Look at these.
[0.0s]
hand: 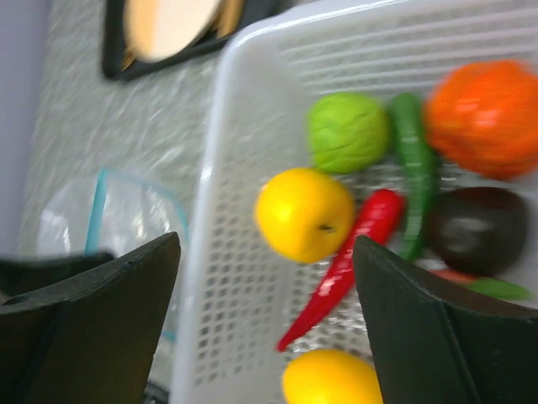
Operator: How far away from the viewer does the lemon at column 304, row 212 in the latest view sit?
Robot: I'd estimate 249 mm.
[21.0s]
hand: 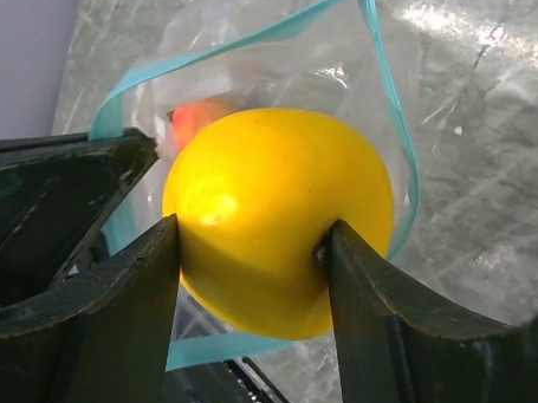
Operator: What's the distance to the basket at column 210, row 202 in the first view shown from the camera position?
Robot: Its depth is about 269 mm.
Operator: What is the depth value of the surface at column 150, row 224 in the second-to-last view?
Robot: Estimated at 464 mm.
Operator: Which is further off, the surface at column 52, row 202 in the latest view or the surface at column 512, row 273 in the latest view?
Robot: I'd go with the surface at column 512, row 273 in the latest view.
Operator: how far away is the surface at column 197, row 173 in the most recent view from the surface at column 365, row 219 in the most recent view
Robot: Estimated: 55 mm.
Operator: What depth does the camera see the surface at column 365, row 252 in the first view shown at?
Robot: Its depth is about 126 mm.
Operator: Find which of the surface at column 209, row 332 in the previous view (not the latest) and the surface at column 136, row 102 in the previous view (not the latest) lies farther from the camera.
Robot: The surface at column 136, row 102 in the previous view (not the latest) lies farther out.
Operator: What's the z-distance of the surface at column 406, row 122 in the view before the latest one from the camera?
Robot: 252 mm.
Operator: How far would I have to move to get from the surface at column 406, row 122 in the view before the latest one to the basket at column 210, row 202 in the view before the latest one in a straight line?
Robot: roughly 166 mm
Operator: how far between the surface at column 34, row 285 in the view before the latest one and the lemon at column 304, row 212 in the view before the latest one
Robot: Roughly 232 mm.
